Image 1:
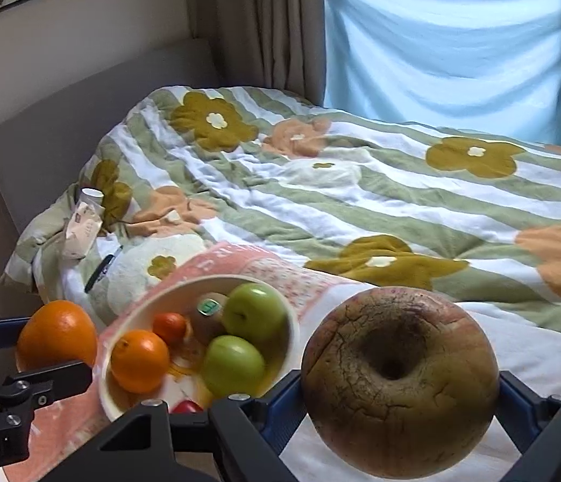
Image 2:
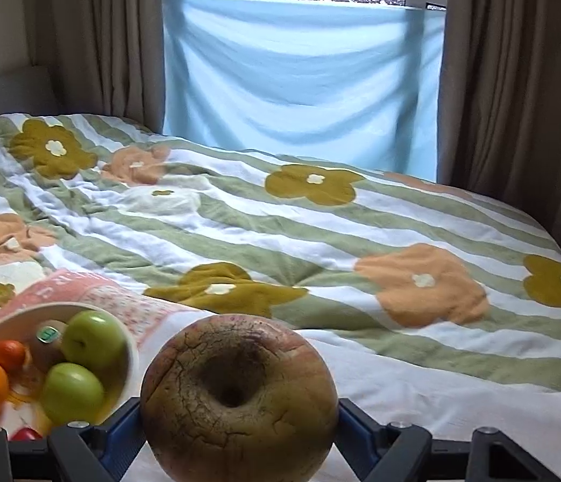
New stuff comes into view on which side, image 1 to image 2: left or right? right
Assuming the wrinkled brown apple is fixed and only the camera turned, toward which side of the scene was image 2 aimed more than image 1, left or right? right
